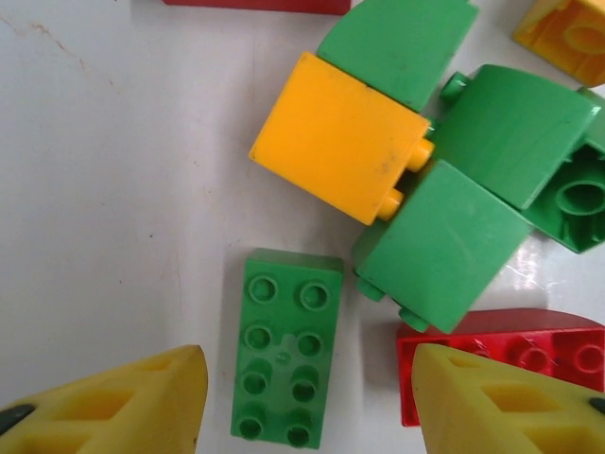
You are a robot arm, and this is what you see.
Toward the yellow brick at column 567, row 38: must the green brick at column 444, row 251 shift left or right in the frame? right
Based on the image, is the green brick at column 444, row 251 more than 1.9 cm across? yes
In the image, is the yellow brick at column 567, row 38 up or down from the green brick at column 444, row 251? up
